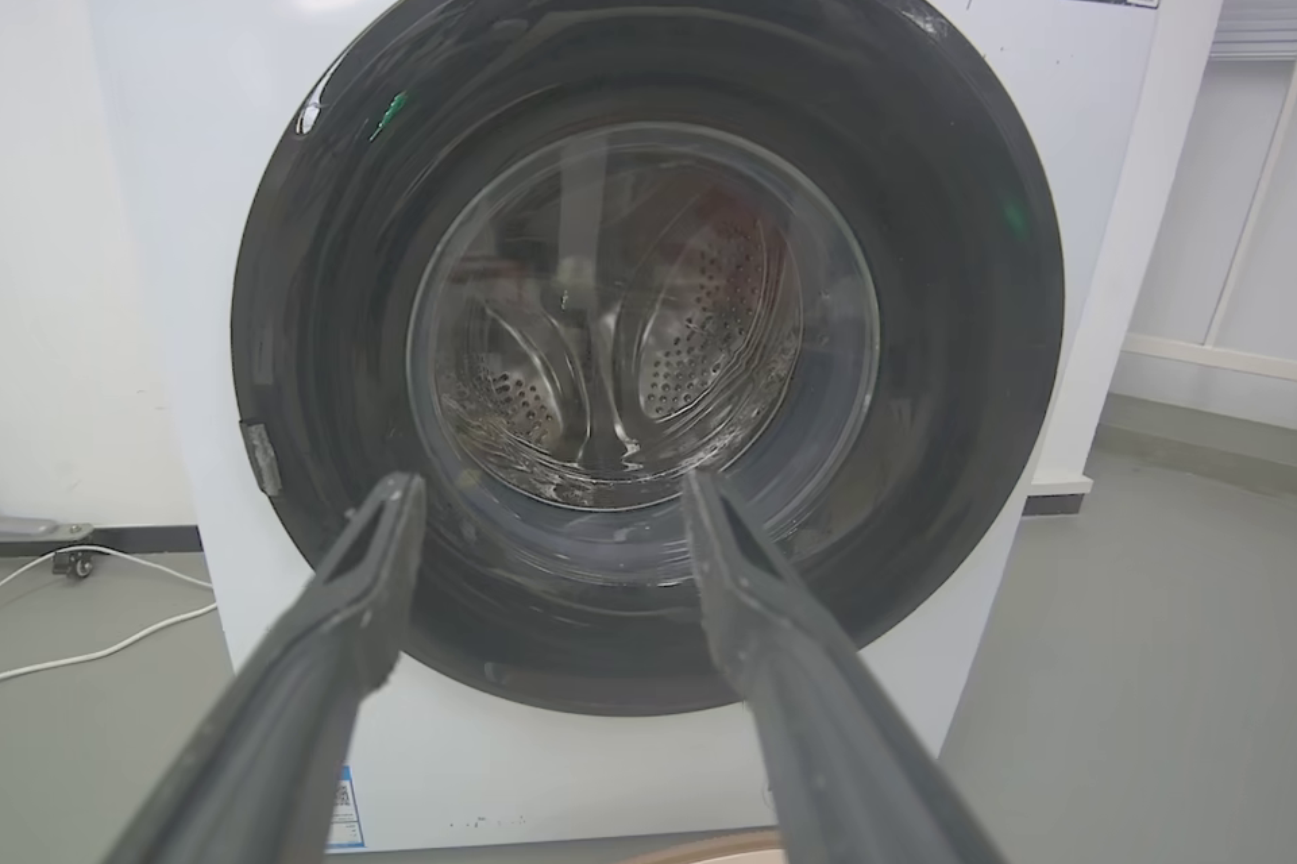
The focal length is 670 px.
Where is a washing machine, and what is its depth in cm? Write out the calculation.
Location: (586, 236)
Edge pixels: (176, 416), (1043, 416)
Span in pixels = 1043 - 176 = 867 px
True span: about 55.1 cm
Distance from the camera = focal length * true span / span in pixels = 670 * 55.1 / 867 = 42.6 cm
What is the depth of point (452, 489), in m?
0.475
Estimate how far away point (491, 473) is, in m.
0.505
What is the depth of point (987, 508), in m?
0.439
